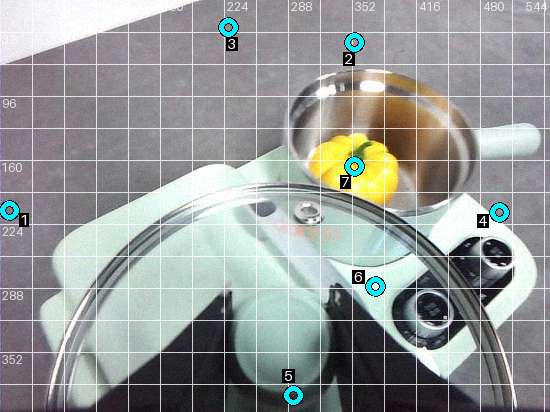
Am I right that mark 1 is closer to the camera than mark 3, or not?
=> Yes.
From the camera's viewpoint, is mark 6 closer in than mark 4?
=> Yes.
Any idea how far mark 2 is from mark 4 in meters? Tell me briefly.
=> The 3D distance between mark 2 and mark 4 comes to 0.346 m.
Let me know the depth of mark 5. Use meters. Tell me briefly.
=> Looking through the camera, mark 5 is about 0.092 m away.
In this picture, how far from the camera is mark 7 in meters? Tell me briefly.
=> Seen from the camera, mark 7 lies at a depth of 0.338 m.
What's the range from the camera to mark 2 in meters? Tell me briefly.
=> In camera coordinates, mark 2 has a depth of 0.624 m.
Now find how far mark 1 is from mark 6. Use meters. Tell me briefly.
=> The distance separating mark 6 and mark 1 is roughly 0.378 m.
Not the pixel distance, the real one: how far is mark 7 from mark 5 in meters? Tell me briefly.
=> Measured in 3D, the distance from mark 7 to mark 5 is 0.265 m.
